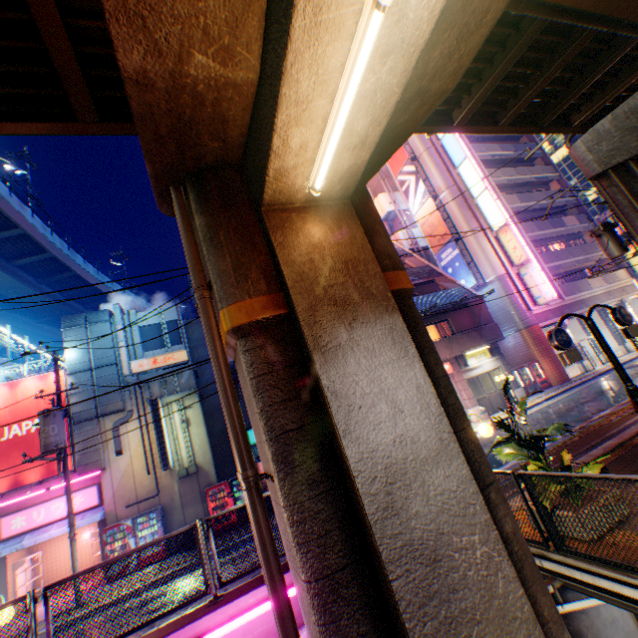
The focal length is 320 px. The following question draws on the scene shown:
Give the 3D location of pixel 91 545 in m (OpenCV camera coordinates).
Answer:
(-11.53, 11.47, 16.14)

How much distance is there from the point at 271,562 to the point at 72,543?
13526 millimetres

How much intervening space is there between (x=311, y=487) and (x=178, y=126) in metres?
4.84

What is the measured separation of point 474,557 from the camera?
145 inches

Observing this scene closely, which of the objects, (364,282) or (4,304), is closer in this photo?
(364,282)

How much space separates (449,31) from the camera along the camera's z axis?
3.92 metres

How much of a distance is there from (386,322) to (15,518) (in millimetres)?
19608

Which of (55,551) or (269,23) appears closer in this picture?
(269,23)

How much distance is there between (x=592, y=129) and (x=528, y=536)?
1298 centimetres

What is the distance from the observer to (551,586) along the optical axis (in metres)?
5.11

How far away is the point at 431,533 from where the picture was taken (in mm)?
3652

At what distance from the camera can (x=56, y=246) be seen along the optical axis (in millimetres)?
29328

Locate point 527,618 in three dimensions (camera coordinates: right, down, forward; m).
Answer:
(2.35, 3.36, 3.58)

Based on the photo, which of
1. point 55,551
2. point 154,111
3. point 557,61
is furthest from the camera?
point 55,551

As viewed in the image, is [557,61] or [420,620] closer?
[420,620]

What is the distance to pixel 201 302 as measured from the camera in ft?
15.5

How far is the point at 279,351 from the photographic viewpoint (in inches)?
173

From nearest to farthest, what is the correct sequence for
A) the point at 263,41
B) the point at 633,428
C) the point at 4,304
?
1. the point at 263,41
2. the point at 633,428
3. the point at 4,304

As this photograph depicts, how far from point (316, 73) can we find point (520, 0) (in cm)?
479

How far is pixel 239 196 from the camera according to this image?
5.16m

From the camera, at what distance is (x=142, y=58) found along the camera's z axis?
3143 mm

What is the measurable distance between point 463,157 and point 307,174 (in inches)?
1145

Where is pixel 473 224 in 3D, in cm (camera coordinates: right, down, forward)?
(1295, -792, 2683)
